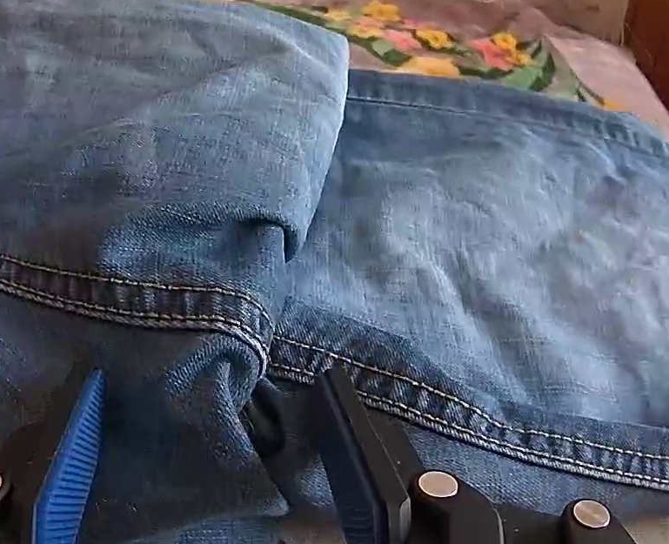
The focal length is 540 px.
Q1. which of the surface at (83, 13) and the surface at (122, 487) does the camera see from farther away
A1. The surface at (83, 13)

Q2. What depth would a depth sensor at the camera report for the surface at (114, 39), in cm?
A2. 21.9 cm

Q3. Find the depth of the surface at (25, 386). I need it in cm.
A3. 12.2 cm

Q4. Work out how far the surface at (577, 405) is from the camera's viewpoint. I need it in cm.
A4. 15.6 cm

